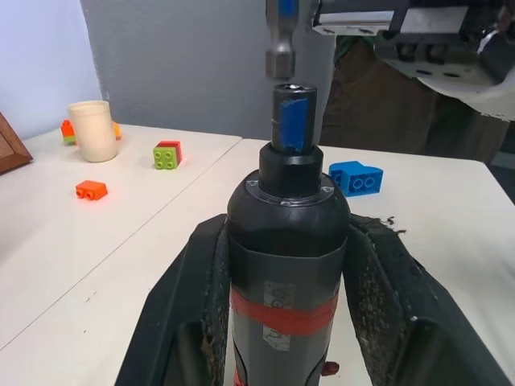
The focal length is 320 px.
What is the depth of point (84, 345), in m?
0.217
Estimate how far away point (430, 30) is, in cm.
9.6
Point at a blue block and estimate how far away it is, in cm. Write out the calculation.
Location: (358, 180)
Edge pixels: (354, 161), (358, 195)
Size in pixels = √((358 - 354)² + (195 - 161)²) = 34 px
Actual size ≈ 4.5 cm
Depth = focal length · actual size / size in pixels = 320 · 4.5 / 34 = 42.4 cm
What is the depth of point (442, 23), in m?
0.093
